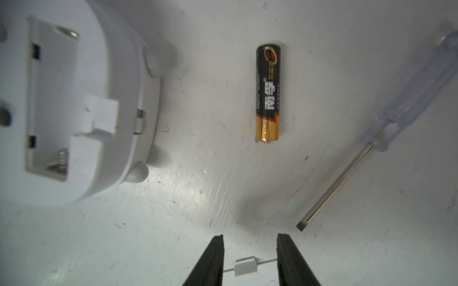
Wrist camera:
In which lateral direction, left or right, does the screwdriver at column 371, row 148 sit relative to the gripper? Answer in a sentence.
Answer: The screwdriver at column 371, row 148 lies to the gripper's right.
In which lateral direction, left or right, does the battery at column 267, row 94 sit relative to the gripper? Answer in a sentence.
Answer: The battery at column 267, row 94 lies to the gripper's right.
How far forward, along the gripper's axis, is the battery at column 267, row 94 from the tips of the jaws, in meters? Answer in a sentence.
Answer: To be level with the battery at column 267, row 94, the gripper must still advance 0.033 m.
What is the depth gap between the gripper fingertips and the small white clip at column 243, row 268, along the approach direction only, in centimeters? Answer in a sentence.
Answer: The fingertips would draw even with the small white clip at column 243, row 268 after a forward move of 0.7 cm.
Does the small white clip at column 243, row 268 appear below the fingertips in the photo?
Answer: Yes.
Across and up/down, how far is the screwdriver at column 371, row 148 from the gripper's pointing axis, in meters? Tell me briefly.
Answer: Go 0.087 m to the right and 0.041 m up.
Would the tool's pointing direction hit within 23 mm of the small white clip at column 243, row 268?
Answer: no
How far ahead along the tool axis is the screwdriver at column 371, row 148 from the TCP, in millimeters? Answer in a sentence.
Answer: The axial distance from the jaws to the screwdriver at column 371, row 148 is 34 mm.
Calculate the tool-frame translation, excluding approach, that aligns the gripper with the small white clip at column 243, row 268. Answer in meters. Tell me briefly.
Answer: Go 0.002 m to the right and 0.040 m down.
